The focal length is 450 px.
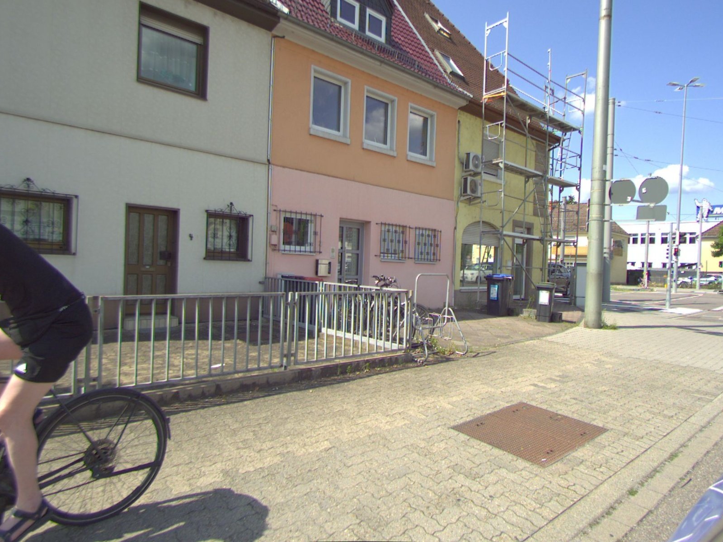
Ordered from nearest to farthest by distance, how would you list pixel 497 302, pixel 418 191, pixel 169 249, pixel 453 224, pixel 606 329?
1. pixel 169 249
2. pixel 606 329
3. pixel 497 302
4. pixel 418 191
5. pixel 453 224

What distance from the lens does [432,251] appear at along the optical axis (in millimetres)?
13216

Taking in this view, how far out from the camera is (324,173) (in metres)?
10.5

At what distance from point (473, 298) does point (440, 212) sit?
2933 millimetres

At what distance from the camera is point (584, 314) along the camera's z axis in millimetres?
12552

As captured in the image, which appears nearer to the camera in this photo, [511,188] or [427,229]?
[427,229]

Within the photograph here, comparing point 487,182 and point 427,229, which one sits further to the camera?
point 487,182

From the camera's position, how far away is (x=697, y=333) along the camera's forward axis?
9933 millimetres

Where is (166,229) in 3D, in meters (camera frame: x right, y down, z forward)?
(-3.68, -0.76, 8.46)

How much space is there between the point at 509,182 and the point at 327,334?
1060cm

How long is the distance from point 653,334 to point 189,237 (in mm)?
9657

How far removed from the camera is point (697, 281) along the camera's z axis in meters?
48.0

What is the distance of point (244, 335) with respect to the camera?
299 inches

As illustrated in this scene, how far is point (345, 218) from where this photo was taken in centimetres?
1129

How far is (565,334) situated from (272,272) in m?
6.19

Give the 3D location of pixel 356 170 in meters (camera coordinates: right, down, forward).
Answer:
(-0.12, -2.41, 11.19)

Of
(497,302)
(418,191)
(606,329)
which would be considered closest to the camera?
(606,329)

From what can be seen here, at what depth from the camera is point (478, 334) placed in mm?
8402

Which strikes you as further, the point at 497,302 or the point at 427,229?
the point at 427,229

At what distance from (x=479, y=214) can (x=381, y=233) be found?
14.3ft

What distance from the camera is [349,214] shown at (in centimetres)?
1101

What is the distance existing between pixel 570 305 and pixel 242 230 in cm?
1170

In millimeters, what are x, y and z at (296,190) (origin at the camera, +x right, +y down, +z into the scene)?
(-1453, -1726, 10018)
